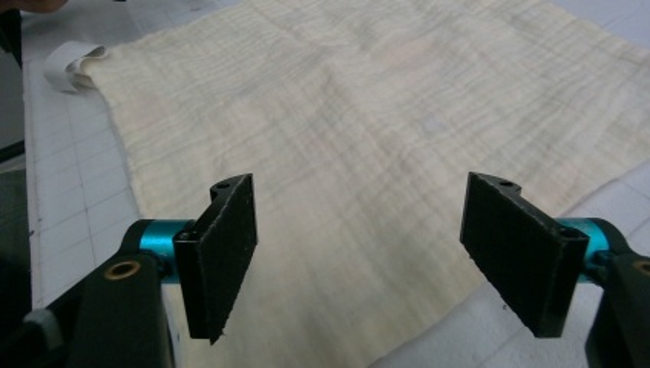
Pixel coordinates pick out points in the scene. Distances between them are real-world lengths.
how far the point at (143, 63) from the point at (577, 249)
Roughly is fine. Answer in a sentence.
The real-world distance between the point at (143, 63) and the point at (577, 249) is approximately 281 mm.
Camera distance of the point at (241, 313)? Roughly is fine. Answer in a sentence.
The distance between the lens and the point at (241, 313) is 128 mm.
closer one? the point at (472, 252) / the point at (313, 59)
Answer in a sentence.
Depth-wise, of the point at (472, 252) and the point at (313, 59), the nearer is the point at (472, 252).
